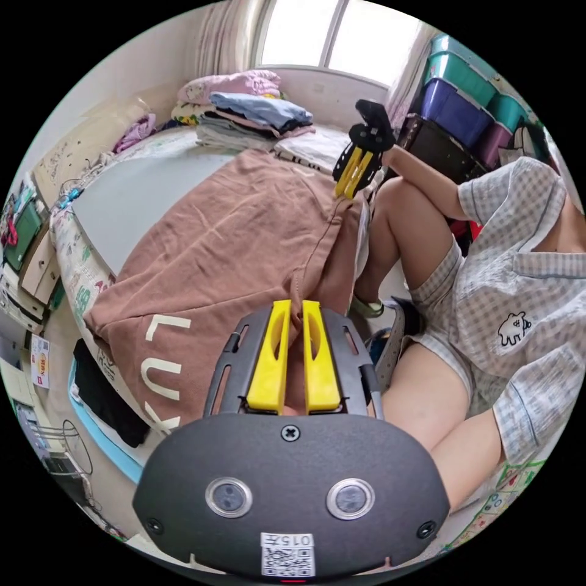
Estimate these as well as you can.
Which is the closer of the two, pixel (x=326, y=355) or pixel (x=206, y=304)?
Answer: Pixel (x=326, y=355).
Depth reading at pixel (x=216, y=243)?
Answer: Around 0.300 metres.
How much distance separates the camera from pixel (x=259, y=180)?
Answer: The camera is 0.417 metres from pixel (x=259, y=180).
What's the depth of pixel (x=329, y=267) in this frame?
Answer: Roughly 0.304 metres from the viewpoint.
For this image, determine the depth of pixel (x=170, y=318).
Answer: 0.191 metres.
